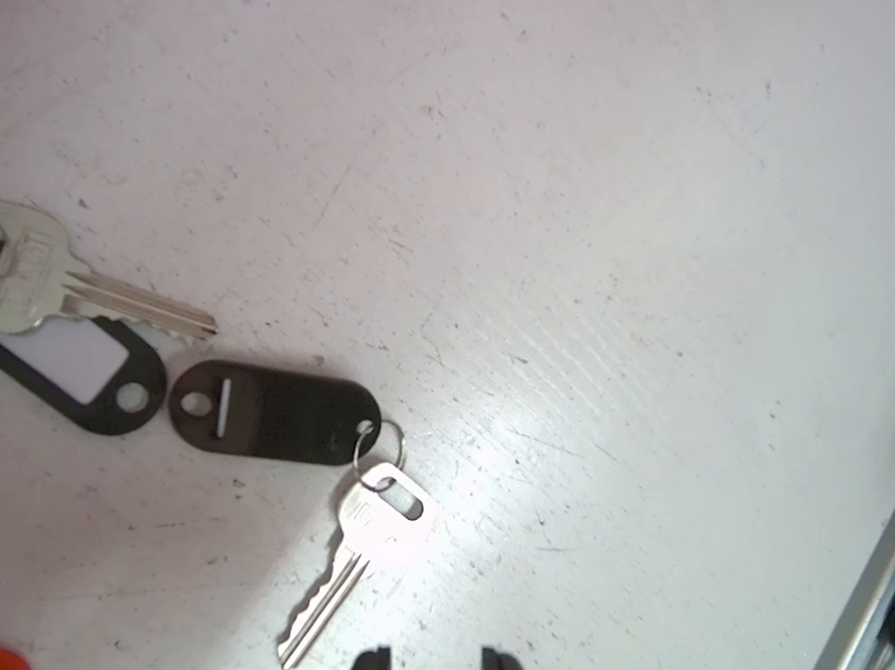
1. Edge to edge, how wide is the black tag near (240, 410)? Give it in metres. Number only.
0.020
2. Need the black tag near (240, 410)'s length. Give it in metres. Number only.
0.050
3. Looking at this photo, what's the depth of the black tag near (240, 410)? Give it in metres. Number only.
0.135
